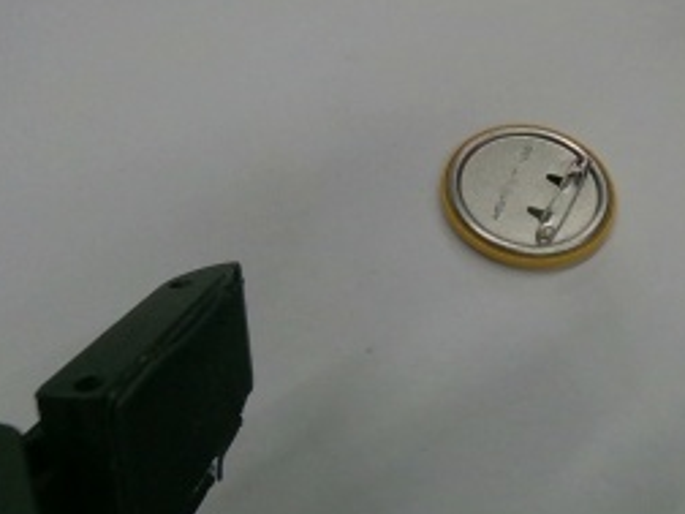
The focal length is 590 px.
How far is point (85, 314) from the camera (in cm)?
13.3
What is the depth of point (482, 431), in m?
0.122
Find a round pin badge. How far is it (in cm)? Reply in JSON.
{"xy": [528, 189], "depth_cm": 15.5}
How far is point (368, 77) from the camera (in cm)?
17.6
